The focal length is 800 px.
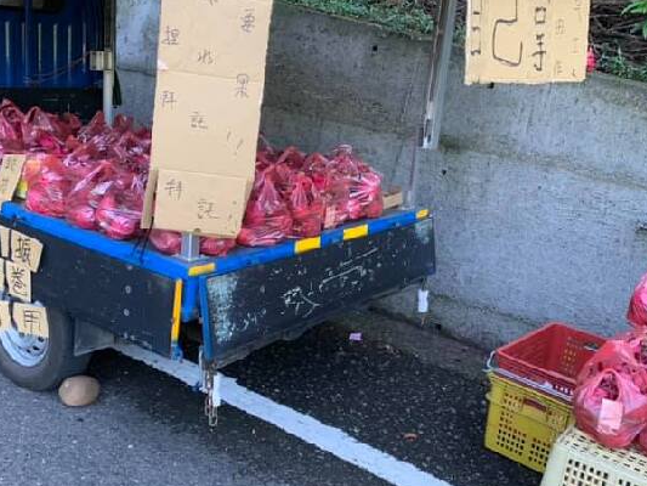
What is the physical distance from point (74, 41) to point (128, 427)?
3037 mm

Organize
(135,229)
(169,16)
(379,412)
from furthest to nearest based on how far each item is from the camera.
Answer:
(379,412)
(135,229)
(169,16)

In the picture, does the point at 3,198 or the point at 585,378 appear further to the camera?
the point at 3,198

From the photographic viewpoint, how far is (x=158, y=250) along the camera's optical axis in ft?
10.5

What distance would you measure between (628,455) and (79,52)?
179 inches

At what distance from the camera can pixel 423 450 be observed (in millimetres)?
3750

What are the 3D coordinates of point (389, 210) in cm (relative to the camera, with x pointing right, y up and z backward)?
(35, 17, -426)

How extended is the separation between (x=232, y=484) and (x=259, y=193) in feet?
4.08

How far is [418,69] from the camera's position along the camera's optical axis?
197 inches

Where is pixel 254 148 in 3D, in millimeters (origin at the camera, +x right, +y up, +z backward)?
(-248, 337, -2873)

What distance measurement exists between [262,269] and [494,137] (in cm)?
209

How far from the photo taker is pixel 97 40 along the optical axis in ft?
18.9

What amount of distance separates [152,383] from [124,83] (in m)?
3.38

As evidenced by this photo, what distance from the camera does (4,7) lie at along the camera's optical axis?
205 inches

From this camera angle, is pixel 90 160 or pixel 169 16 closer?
pixel 169 16

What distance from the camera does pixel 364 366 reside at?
15.1 feet

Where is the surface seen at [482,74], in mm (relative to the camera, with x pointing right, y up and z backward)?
(572, 605, -2872)

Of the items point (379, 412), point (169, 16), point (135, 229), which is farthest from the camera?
point (379, 412)

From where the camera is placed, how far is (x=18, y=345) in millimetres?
4079

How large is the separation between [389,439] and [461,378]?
93 centimetres

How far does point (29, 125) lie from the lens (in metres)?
4.69

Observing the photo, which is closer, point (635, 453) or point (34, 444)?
point (635, 453)

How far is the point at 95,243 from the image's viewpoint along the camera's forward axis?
3313 mm
